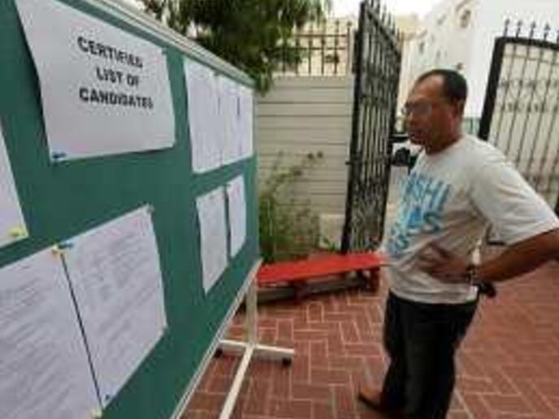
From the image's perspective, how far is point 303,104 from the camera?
4859mm

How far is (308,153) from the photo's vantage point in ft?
16.4

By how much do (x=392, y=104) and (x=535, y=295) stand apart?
228 centimetres

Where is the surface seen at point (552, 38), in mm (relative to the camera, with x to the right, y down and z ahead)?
(4319, -2702, 6869)

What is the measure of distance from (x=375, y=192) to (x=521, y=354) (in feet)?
6.82

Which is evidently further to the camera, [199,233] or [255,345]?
[255,345]

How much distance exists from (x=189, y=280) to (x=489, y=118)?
4.41 metres

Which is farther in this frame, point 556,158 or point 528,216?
point 556,158

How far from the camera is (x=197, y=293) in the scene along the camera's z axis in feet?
4.60

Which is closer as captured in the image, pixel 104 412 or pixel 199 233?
pixel 104 412

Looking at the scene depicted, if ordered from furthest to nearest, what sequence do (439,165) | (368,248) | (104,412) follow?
(368,248) → (439,165) → (104,412)

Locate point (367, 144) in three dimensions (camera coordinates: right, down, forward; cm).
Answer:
(82, -60, 401)

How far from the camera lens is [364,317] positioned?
346 centimetres

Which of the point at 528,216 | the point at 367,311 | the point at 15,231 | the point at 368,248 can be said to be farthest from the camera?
the point at 368,248

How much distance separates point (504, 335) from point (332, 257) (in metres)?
1.52

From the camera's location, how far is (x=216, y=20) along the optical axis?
3.73 meters

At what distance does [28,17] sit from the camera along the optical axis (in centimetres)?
65

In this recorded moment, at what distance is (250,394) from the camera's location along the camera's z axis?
2510mm

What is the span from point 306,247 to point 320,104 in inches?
63.4

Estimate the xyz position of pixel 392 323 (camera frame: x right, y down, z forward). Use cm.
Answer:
(54, 55, 208)

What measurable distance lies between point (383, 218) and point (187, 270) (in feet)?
12.7

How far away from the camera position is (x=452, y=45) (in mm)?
9093

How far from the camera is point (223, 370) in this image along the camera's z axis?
8.96 ft
